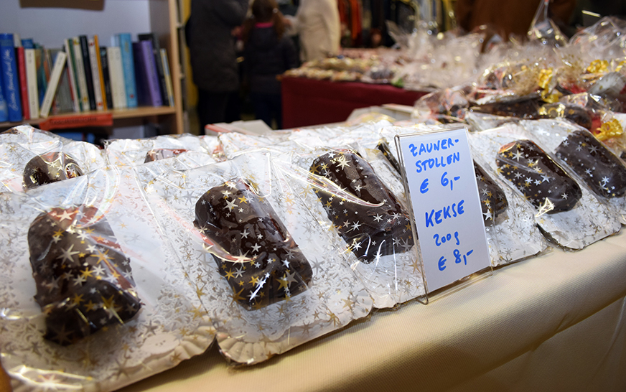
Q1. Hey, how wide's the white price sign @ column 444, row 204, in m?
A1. 0.091 meters

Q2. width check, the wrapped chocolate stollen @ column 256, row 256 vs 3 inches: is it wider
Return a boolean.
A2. true

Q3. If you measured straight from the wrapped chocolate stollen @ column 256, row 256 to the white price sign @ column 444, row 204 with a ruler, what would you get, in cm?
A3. 26.5 centimeters

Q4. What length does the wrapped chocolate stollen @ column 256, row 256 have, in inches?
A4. 11.8 inches

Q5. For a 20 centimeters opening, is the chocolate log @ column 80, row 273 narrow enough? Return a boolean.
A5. true

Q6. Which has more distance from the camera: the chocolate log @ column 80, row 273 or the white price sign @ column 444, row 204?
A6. the white price sign

